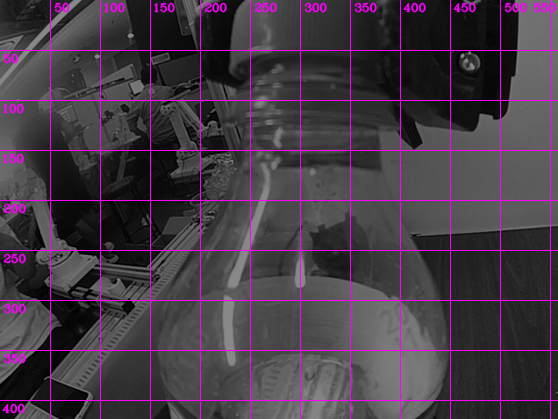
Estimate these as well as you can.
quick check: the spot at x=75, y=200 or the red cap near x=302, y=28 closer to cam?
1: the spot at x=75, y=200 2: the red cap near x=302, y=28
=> 2: the red cap near x=302, y=28
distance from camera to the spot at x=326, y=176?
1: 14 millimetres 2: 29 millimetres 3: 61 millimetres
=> 3: 61 millimetres
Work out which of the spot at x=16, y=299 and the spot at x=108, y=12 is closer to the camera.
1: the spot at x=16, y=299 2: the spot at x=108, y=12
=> 1: the spot at x=16, y=299
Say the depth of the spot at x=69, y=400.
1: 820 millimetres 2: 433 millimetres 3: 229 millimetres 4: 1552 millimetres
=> 2: 433 millimetres
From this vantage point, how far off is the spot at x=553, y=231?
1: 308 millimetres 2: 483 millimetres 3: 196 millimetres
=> 2: 483 millimetres
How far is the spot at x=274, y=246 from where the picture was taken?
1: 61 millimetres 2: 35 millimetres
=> 1: 61 millimetres
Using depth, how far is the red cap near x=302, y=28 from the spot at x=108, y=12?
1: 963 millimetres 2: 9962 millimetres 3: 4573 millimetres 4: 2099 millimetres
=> 3: 4573 millimetres
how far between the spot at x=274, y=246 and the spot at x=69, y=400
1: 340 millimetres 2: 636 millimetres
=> 2: 636 millimetres
